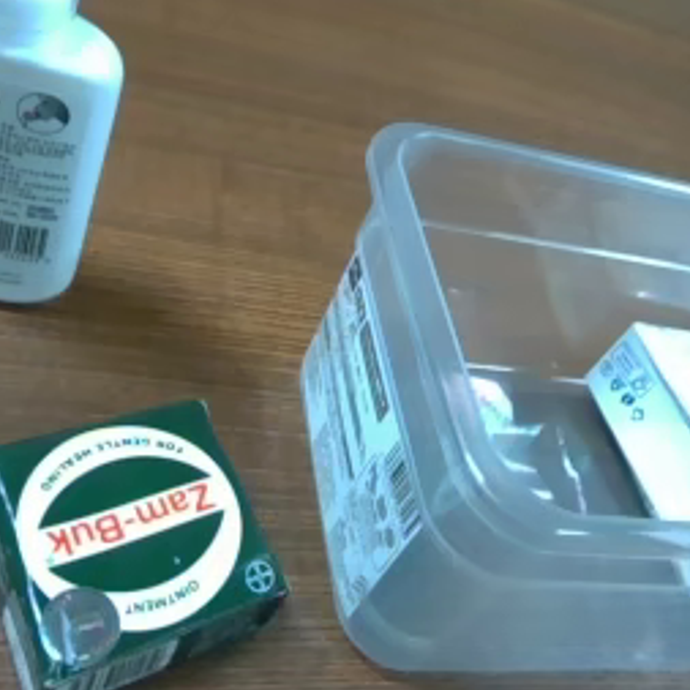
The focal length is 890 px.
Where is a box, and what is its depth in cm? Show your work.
Position in the image: (137, 576)
Edges: (95, 425), (160, 670)
Span in the image = sqrt((160 - 95)^2 + (670 - 425)^2) = 253 px
Actual span: about 6.2 cm
Distance = focal length * actual span / span in the image = 890 * 6.2 / 253 = 21.8 cm
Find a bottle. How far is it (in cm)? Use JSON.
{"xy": [4, 72], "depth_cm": 22.5}
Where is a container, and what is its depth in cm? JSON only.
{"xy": [505, 563], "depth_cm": 19.2}
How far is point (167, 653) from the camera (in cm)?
21.0
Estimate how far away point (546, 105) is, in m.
0.521
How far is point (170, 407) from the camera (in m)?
0.244
